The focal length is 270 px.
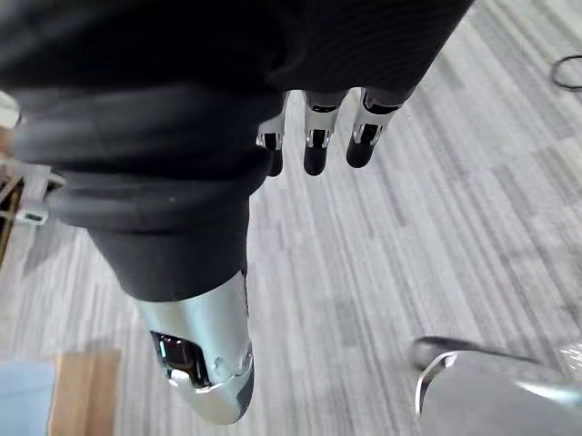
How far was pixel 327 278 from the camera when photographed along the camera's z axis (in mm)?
670

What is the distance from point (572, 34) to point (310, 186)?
0.656m

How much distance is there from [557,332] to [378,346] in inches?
11.23

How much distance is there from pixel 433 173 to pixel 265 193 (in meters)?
0.471

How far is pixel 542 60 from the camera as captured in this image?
57.4 centimetres

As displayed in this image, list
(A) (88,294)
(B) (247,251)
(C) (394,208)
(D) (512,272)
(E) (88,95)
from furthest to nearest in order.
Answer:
(A) (88,294)
(B) (247,251)
(C) (394,208)
(D) (512,272)
(E) (88,95)

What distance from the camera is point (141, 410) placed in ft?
2.888

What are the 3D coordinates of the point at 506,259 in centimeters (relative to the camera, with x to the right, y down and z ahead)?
(40.3, 5.7, 49.8)

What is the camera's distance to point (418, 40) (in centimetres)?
5.2

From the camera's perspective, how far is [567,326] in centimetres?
42.6

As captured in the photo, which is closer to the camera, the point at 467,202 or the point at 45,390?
the point at 467,202

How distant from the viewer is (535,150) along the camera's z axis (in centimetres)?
53.0

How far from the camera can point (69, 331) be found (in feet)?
4.282

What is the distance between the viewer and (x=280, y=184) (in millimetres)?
853

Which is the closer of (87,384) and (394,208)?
(394,208)

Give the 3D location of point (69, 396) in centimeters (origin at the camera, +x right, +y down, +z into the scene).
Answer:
(-71.2, 55.9, 89.4)

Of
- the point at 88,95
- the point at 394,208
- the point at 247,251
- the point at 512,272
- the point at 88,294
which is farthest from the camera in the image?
the point at 88,294

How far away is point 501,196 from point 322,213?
38.1cm

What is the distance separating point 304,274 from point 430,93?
55.4cm

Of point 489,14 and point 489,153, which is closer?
point 489,153

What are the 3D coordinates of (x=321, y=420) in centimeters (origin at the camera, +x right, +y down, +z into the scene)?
(7.7, 40.4, 57.5)

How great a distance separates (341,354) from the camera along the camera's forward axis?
0.594 metres

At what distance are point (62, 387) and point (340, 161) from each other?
1.139 meters
